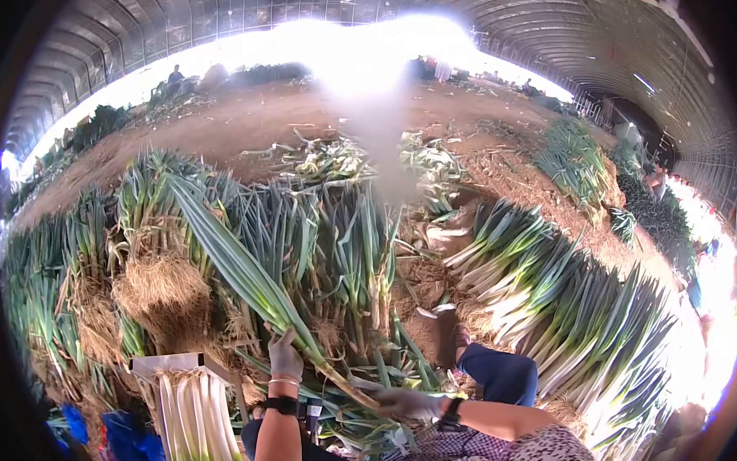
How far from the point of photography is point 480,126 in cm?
346.7

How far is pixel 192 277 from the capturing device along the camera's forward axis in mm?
590

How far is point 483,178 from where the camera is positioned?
199.8 cm

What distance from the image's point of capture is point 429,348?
886 mm

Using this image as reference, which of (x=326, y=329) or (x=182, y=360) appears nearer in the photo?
(x=182, y=360)

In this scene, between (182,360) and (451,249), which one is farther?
(451,249)

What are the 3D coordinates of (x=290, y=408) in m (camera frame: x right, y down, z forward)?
(-0.138, 0.307, 0.334)

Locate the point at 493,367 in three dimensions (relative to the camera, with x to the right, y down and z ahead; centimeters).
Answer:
(34.3, 38.1, 55.0)

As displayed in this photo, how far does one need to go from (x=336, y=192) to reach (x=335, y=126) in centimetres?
143.8

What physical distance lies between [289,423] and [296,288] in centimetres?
62.5

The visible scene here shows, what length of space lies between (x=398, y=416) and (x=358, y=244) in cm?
81.0

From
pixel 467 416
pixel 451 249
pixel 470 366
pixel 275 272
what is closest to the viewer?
pixel 467 416

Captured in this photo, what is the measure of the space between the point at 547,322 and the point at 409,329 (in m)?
0.73

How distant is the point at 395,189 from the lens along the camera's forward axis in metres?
1.55

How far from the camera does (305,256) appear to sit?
1019mm

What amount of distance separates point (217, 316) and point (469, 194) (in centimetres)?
172.2

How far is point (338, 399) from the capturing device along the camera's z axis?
62.6cm

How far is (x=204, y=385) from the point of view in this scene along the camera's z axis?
1.577 feet

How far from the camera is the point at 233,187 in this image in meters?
1.26

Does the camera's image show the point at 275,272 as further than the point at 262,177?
No

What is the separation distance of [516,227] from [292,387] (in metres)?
1.45

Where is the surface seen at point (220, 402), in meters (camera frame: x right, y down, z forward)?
(-0.410, 0.468, 0.469)

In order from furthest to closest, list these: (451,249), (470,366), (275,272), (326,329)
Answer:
(451,249) → (275,272) → (326,329) → (470,366)
